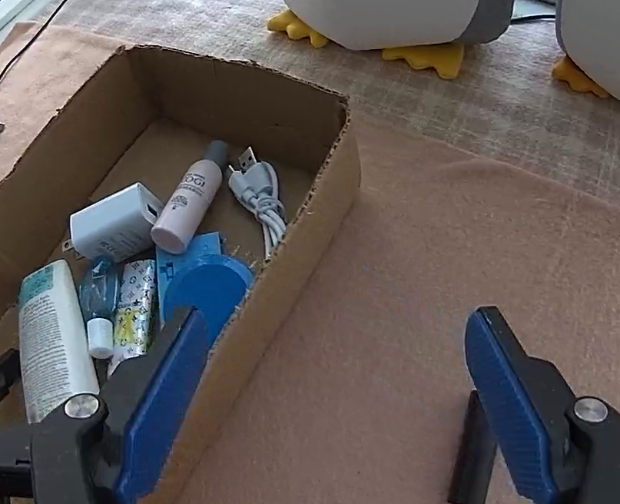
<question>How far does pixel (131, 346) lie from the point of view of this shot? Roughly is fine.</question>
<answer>22 centimetres</answer>
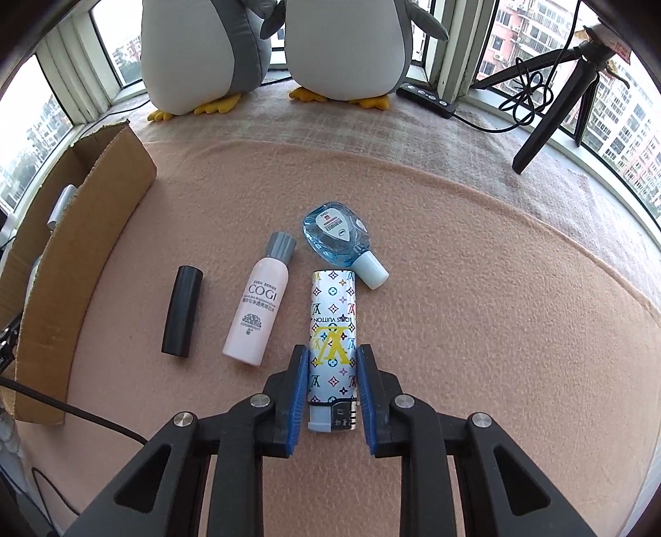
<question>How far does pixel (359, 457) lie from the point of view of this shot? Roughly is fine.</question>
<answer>11 centimetres</answer>
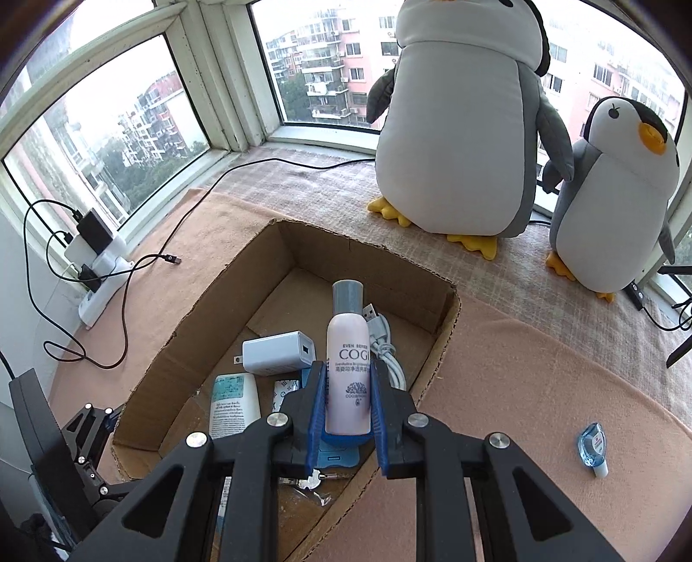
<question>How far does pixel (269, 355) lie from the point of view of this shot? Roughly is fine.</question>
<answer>18 centimetres</answer>
